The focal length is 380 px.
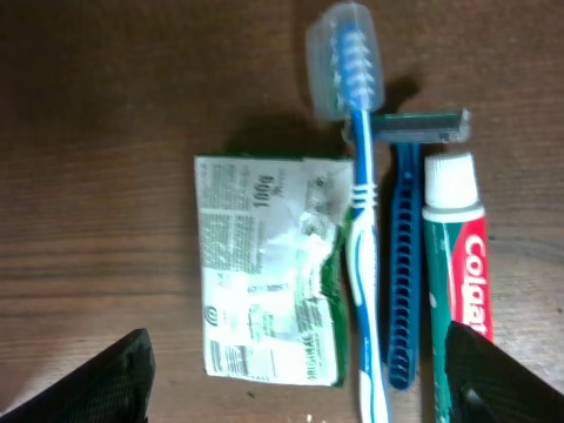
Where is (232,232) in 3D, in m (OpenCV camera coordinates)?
(-0.017, 0.007, 0.131)

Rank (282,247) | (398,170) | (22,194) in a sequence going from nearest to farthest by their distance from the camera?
(282,247), (398,170), (22,194)

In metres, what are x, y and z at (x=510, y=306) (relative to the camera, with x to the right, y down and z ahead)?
(0.098, 0.041, 0.162)

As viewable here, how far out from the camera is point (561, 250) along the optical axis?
15.6cm

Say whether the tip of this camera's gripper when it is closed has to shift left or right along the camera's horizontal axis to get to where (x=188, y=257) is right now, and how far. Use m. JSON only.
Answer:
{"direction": "left", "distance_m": 0.042}

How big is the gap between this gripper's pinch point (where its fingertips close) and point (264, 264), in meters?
0.04

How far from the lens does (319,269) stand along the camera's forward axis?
13.6cm

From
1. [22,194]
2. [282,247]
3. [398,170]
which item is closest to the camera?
[282,247]

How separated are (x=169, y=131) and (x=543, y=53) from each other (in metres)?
0.15

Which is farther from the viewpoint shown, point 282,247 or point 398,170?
point 398,170

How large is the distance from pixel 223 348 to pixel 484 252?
0.10 m

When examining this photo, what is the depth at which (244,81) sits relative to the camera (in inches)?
6.07

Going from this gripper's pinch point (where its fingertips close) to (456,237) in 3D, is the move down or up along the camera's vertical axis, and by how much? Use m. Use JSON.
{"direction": "up", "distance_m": 0.025}

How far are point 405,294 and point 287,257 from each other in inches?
2.27

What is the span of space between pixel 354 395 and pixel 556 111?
14.7cm

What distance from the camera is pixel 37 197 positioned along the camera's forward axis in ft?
0.56

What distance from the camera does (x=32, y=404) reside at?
61 millimetres

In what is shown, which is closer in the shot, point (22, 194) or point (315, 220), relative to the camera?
point (315, 220)

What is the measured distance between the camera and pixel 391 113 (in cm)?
15.1

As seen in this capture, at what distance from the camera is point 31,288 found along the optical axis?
0.588 feet

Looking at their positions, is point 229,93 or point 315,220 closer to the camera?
point 315,220

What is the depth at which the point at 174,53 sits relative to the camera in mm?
155

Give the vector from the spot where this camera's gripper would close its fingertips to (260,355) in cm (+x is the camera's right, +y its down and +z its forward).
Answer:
(-0.8, 1.7, 4.2)

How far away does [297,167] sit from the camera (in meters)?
0.13

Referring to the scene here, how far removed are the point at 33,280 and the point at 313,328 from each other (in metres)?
0.14

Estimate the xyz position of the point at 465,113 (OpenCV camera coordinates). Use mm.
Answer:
(62, -33, 127)
